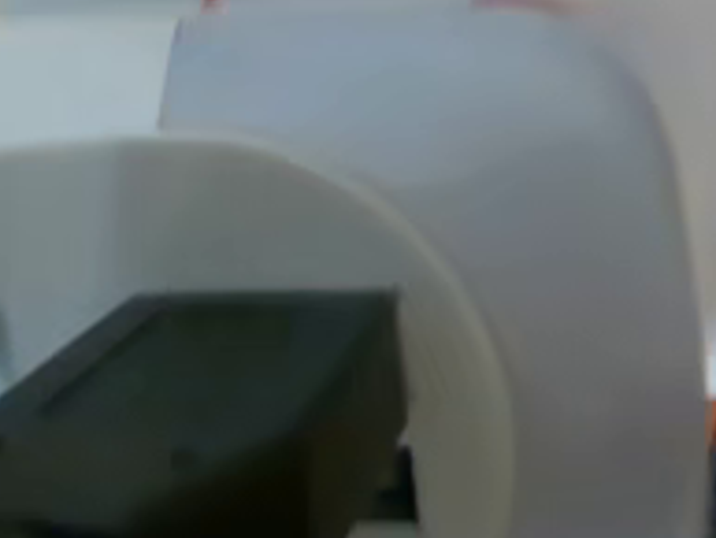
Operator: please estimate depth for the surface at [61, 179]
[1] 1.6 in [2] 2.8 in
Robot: 2
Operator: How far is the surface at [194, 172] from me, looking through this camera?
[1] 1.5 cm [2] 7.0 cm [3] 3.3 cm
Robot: 2
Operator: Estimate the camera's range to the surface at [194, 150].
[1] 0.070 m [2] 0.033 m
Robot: 1
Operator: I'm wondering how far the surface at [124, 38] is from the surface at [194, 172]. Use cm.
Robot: 1.1 cm
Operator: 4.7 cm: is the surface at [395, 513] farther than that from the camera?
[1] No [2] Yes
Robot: 2
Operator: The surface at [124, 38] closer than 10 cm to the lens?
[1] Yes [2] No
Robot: 1
